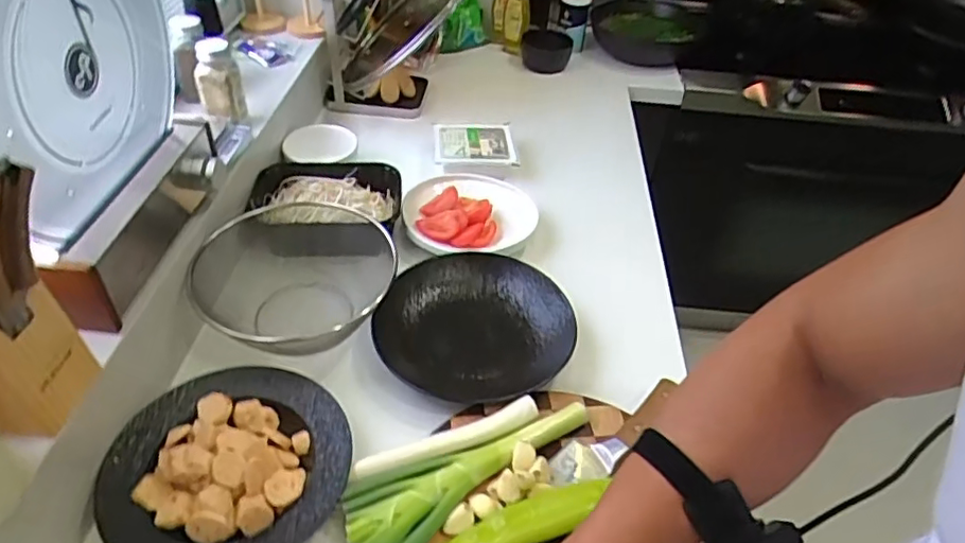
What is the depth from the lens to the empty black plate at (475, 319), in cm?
76.6
